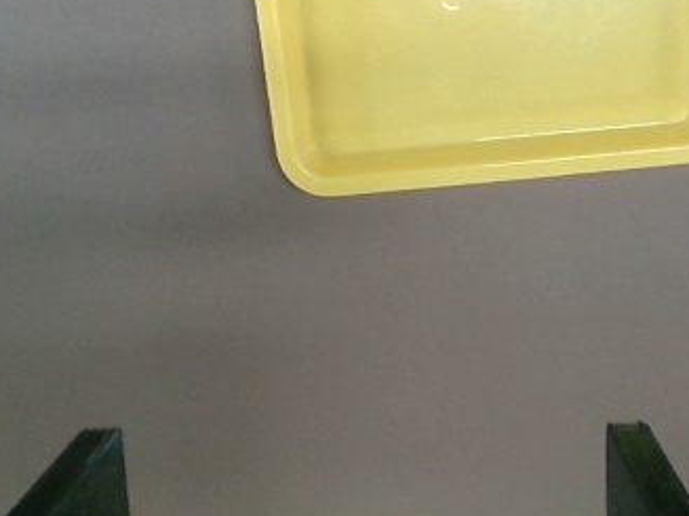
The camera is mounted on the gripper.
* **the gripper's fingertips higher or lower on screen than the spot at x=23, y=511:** higher
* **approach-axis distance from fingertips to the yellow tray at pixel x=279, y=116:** 43.0 cm
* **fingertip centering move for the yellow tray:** 8.6 cm left and 2.7 cm up
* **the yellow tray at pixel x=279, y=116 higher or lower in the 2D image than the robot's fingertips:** higher
